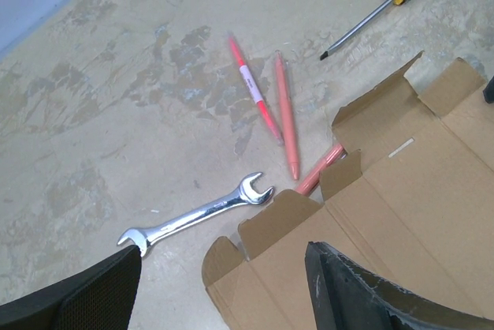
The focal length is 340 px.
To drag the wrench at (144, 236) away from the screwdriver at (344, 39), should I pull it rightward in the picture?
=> no
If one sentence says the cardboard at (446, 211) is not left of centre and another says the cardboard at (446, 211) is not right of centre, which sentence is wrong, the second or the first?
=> the second
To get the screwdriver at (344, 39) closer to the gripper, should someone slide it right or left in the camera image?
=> left
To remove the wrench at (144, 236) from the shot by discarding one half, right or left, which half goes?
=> left
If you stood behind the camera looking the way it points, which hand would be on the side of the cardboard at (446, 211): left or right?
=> right
